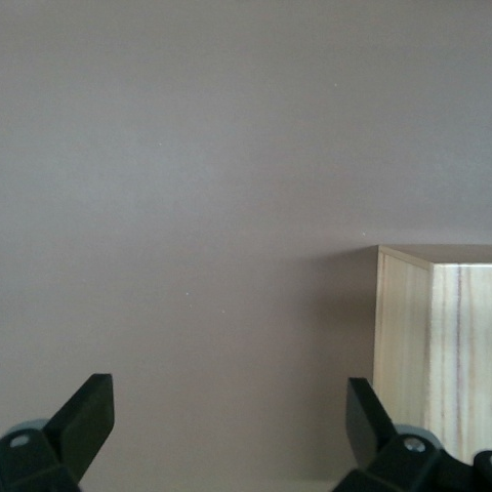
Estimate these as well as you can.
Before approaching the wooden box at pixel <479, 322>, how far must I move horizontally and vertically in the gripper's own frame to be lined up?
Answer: Right by 10.0 inches / down by 1.5 inches.
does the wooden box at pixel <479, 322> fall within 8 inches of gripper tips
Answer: No.
